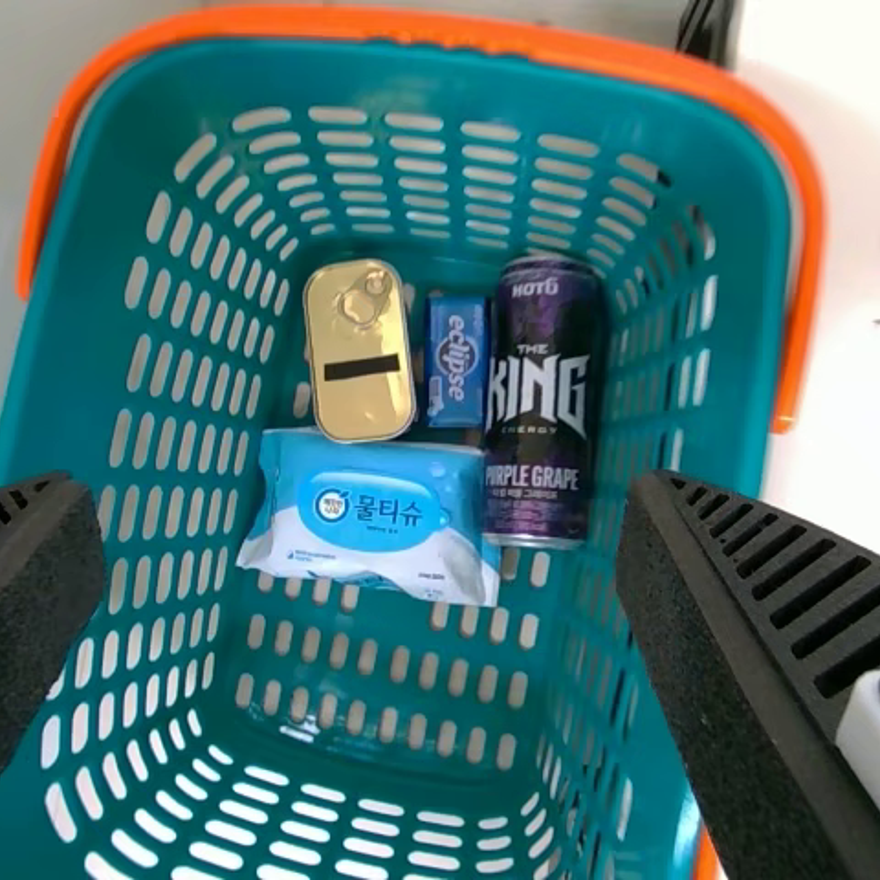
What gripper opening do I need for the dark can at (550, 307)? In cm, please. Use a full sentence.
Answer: To grasp the dark can at (550, 307), the gripper must open about 5.6cm.
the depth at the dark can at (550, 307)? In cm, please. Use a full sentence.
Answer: The dark can at (550, 307) is at a depth of 37.8cm.
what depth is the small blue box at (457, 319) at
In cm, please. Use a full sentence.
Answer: Along the camera's viewing axis, the small blue box at (457, 319) is 41.9cm out.
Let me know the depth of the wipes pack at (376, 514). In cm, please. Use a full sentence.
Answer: The wipes pack at (376, 514) is at a depth of 39.5cm.
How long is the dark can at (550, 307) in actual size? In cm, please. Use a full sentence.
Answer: Lengthwise, the dark can at (550, 307) comes in at around 15.4cm.
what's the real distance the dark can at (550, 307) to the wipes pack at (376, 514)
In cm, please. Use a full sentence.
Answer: distance from the dark can at (550, 307) to the wipes pack at (376, 514) is roughly 14.6cm
